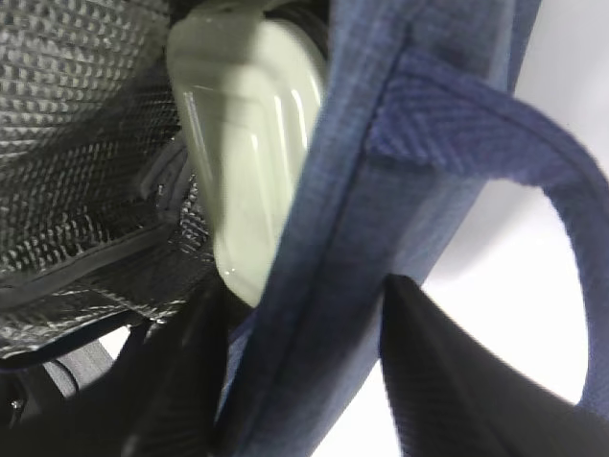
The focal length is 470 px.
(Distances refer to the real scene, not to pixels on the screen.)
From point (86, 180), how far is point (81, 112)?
4.5cm

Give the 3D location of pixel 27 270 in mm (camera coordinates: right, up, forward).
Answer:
(-113, -17, 195)

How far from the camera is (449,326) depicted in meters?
0.093

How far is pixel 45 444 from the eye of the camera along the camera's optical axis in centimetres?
5.9

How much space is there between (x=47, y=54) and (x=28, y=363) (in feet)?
0.358

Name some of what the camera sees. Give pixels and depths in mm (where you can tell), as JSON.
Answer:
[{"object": "bag wall", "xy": [382, 191]}, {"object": "lunch box", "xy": [248, 143], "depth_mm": 166}]

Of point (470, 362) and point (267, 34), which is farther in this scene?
point (267, 34)

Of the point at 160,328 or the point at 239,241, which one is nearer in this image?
the point at 160,328

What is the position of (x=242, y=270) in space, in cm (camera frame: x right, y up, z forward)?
(-2.7, -1.8, 20.5)

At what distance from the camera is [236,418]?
0.104 meters

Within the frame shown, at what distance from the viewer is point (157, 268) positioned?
24.3cm

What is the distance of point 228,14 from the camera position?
0.152m

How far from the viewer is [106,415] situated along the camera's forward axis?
2.62 inches

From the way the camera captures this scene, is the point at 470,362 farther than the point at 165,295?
No

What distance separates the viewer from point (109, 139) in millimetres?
213

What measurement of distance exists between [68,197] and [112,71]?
67 mm

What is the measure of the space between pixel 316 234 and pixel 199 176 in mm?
119

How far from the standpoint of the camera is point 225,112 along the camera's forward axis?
167mm
